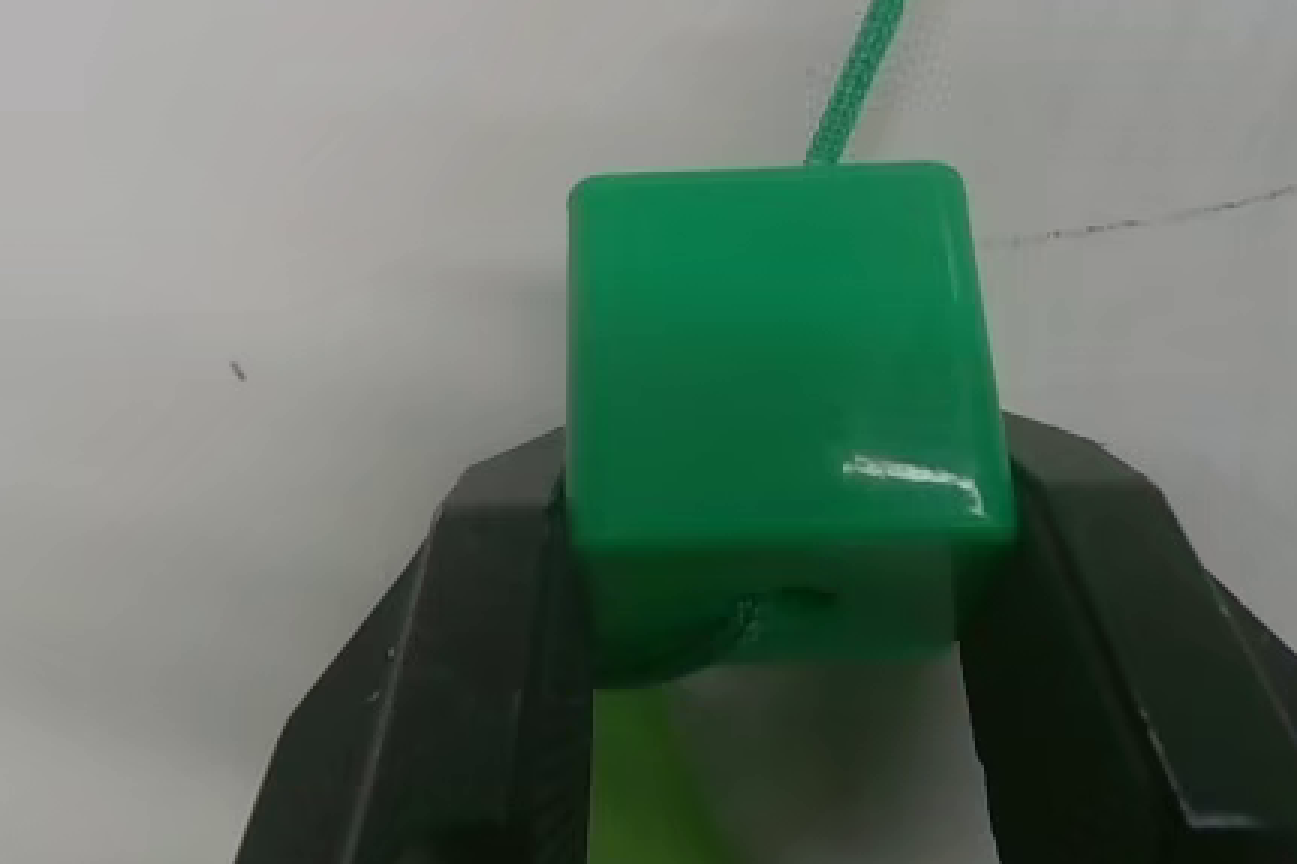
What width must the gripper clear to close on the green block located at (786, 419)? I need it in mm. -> 28 mm
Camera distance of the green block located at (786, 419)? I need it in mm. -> 77 mm
